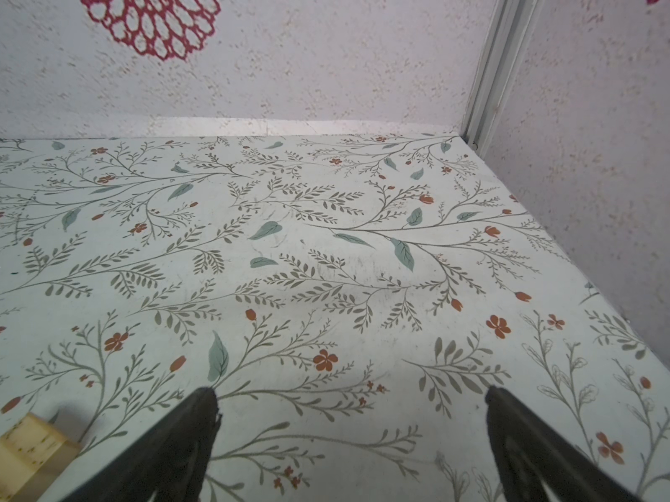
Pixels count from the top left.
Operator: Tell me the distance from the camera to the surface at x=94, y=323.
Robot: 20.6 cm
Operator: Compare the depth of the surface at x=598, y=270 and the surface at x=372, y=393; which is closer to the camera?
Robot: the surface at x=372, y=393
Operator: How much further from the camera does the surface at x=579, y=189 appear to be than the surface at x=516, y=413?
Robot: 21.6 cm
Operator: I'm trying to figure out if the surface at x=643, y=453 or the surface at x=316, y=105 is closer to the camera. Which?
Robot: the surface at x=643, y=453
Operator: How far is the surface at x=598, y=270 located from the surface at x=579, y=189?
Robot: 8.5 cm
